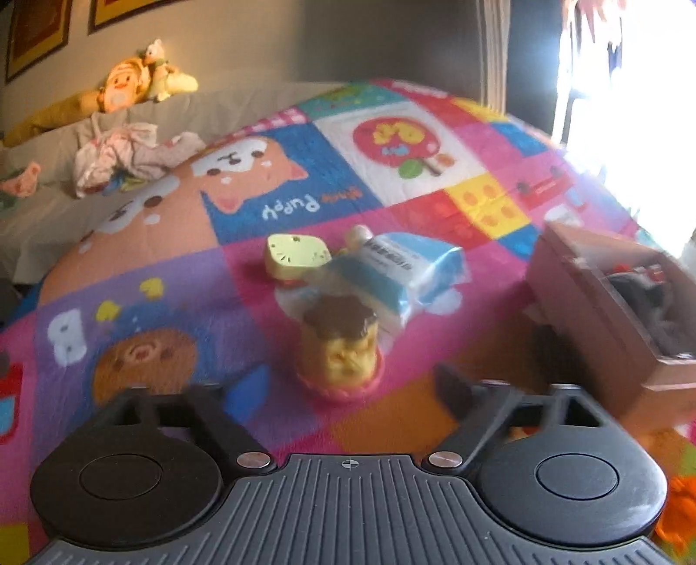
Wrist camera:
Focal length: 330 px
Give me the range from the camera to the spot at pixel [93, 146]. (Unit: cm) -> 74.4
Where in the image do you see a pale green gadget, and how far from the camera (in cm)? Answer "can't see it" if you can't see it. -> [297, 256], 26.6 centimeters
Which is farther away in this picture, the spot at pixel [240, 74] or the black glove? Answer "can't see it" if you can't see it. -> can't see it
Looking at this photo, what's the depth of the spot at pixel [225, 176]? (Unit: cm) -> 33.9
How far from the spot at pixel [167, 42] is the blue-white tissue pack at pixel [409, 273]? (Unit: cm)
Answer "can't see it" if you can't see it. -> 154.3
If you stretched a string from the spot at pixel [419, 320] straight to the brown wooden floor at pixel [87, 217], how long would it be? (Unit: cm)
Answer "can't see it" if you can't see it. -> can't see it
